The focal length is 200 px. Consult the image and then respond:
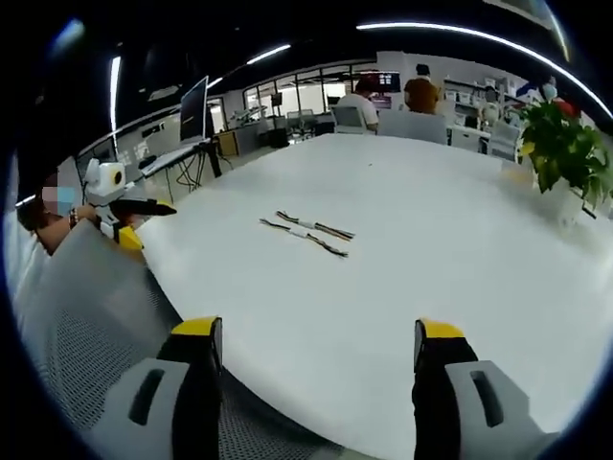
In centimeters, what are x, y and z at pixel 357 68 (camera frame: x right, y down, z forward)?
(119.9, -458.8, 415.6)

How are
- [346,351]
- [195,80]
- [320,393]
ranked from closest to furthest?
1. [320,393]
2. [346,351]
3. [195,80]

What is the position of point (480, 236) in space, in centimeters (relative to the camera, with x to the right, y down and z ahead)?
(28.2, 0.4, 26.1)

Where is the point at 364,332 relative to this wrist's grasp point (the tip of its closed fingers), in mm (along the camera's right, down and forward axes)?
(38, 42, 52)

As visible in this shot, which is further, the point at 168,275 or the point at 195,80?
the point at 195,80

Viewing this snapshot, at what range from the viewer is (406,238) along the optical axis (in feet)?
0.940

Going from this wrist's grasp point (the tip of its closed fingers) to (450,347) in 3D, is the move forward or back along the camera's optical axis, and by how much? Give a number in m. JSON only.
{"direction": "back", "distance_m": 0.061}

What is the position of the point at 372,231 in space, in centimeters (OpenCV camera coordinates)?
(9.0, -0.3, 31.0)

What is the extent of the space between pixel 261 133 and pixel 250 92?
216.5 cm

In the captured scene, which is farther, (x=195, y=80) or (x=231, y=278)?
(x=195, y=80)

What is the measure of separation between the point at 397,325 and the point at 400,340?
0.059ft

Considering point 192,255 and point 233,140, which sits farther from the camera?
point 233,140

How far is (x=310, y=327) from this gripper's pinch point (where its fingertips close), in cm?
7.8

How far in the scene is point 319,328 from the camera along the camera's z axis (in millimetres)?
191

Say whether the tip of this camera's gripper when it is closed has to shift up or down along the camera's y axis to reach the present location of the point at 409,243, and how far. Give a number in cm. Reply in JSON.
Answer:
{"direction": "up", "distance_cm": 4.0}

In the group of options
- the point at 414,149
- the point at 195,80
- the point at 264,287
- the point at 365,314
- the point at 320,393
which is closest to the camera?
the point at 320,393

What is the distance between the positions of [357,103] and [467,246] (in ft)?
7.192

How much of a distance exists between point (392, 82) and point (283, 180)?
311.7 cm

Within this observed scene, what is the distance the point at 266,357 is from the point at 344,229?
222 millimetres

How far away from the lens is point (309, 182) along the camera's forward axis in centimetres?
50.6

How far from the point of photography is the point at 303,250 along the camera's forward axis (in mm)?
293

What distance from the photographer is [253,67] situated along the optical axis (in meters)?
4.139

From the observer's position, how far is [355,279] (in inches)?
9.35

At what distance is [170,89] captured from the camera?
3318 millimetres

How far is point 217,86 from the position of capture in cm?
444.6

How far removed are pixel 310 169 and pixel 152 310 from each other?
548mm

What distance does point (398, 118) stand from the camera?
41.52 inches
